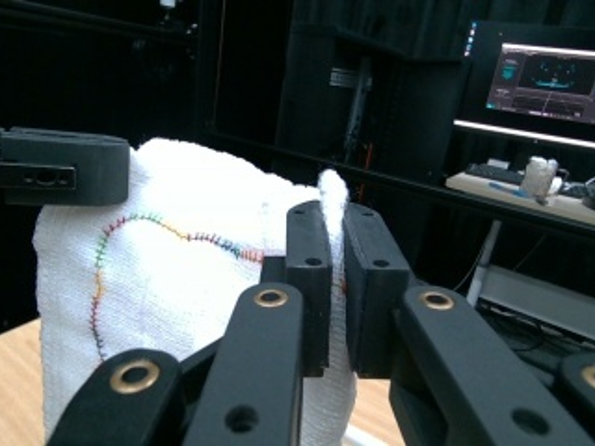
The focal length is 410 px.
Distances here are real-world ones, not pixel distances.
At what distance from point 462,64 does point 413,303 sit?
5.105 ft

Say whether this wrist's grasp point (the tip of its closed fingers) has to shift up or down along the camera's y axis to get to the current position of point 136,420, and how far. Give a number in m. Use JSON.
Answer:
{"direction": "down", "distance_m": 0.017}

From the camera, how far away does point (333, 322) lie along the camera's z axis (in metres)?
0.092

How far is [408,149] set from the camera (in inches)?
65.99

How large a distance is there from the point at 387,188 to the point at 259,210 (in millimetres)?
1032

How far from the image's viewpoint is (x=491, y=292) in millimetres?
1579

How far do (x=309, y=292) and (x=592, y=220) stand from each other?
1.149 m

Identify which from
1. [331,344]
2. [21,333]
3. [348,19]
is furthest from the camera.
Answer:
[348,19]

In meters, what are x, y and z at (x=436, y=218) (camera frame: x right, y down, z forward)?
(0.680, -0.023, 1.983)

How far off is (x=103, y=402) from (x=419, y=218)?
159.7cm

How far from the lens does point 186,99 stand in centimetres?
138.9

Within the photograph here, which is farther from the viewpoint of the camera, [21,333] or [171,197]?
[21,333]

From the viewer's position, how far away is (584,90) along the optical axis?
1.282 meters

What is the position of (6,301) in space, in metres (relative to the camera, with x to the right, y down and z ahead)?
(-0.871, 0.237, 1.200)

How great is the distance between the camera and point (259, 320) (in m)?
0.064

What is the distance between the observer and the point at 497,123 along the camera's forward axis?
4.655 feet

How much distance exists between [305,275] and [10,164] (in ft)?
0.379

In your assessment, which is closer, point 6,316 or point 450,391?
point 450,391

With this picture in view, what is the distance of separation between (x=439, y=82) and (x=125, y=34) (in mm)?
1087

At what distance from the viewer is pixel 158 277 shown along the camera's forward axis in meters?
0.138

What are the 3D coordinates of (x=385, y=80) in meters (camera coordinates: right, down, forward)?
(0.421, -0.678, 1.921)

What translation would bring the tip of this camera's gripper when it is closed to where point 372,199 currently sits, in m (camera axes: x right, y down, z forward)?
(0.379, -0.126, 1.970)

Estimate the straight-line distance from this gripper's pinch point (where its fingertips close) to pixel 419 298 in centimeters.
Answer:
4.4

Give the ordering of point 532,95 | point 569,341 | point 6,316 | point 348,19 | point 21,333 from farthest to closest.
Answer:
1. point 348,19
2. point 569,341
3. point 532,95
4. point 6,316
5. point 21,333

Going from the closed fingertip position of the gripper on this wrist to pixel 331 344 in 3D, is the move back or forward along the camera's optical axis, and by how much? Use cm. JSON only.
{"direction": "back", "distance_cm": 2.1}

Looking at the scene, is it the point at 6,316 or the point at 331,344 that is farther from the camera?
the point at 6,316

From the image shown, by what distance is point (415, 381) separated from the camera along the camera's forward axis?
0.232 ft
